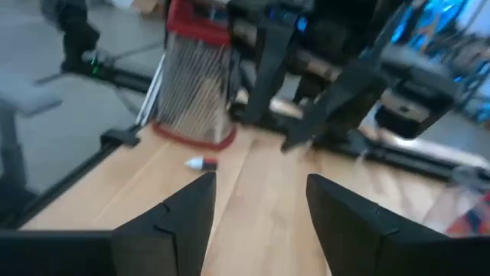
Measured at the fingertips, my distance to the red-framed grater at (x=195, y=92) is 0.330 m.
